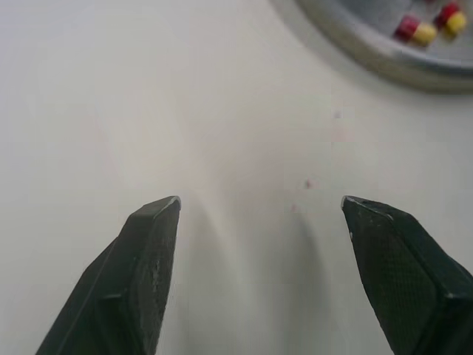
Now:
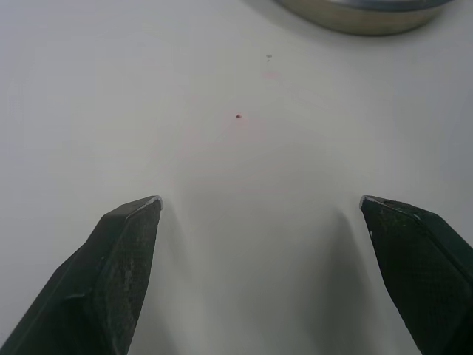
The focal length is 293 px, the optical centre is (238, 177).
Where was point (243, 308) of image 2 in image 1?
out of view
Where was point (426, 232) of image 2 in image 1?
on the gripper
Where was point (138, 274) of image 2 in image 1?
on the gripper
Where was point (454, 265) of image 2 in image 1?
on the gripper
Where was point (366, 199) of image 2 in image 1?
on the gripper
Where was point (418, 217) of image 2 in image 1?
on the gripper
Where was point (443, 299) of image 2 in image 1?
on the gripper
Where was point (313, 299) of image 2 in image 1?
out of view
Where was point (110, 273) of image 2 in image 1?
on the gripper
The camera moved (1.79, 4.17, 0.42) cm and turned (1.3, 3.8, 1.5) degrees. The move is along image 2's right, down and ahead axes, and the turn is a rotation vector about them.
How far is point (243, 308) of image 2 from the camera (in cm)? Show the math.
Match in image 1: out of view, so can't triangulate
Estimated depth ≈ 9.6 cm
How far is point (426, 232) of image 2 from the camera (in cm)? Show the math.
Match in image 1: it moves with the camera, so can't triangulate
Estimated depth ≈ 6.8 cm
